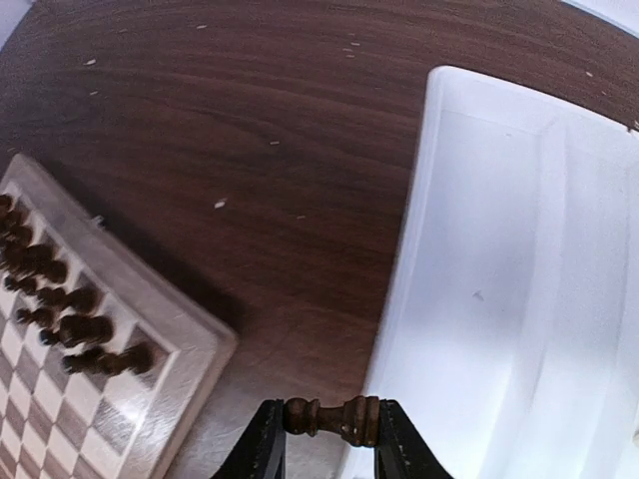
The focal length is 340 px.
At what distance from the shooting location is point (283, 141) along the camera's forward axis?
0.707ft

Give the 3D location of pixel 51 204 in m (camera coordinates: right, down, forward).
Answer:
(-0.214, -0.026, 0.205)

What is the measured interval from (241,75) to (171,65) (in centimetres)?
7.5

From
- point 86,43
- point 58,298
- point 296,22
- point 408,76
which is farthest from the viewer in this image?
point 86,43

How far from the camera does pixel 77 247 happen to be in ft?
0.630

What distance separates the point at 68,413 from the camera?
167 millimetres

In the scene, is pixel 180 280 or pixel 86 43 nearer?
pixel 180 280

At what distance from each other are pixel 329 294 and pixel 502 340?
4.11 inches

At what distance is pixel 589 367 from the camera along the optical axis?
156 millimetres

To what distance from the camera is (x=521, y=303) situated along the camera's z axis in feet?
0.565

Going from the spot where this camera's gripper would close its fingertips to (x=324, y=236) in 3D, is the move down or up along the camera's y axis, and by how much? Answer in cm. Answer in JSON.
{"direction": "up", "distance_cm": 5.5}

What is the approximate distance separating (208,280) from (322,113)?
5.19 inches

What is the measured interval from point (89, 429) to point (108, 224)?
0.493 ft

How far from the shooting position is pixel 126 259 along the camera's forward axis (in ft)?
0.615

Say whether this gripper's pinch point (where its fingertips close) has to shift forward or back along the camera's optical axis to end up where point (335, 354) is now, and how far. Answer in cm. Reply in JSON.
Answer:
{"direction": "forward", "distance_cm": 9.1}

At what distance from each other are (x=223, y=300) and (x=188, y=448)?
0.343ft

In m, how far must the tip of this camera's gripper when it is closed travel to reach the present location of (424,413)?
0.103

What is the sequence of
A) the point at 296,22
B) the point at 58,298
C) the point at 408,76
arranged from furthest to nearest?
the point at 296,22 > the point at 408,76 > the point at 58,298

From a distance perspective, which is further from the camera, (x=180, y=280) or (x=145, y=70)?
(x=145, y=70)

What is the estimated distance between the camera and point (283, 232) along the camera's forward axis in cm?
20.2

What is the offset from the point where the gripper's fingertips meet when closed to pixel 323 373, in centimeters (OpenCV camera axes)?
(-0.2, 2.3, 8.9)

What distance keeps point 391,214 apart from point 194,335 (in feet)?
0.433

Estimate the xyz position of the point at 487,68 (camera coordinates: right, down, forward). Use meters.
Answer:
(0.122, -0.125, 0.211)

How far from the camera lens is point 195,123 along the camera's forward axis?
0.228 meters

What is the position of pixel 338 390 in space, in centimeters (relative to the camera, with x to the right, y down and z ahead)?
(0.8, 8.7, 17.8)

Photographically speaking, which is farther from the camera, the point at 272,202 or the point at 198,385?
the point at 272,202

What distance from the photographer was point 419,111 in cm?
20.9
